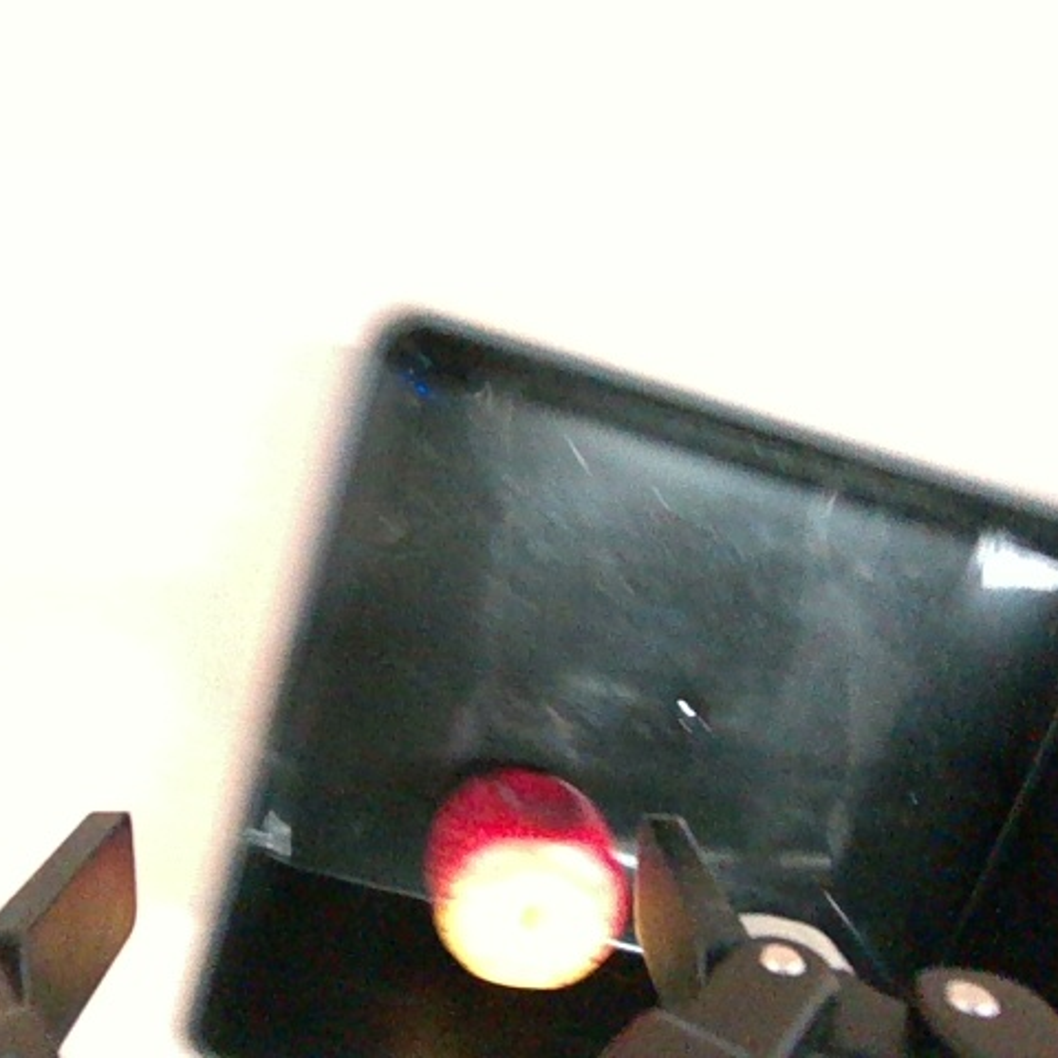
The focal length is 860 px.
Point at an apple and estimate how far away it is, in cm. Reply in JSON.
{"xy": [525, 876], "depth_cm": 29.0}
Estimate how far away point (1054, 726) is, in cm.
34.7
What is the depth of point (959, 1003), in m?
0.094
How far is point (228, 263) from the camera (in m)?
0.311
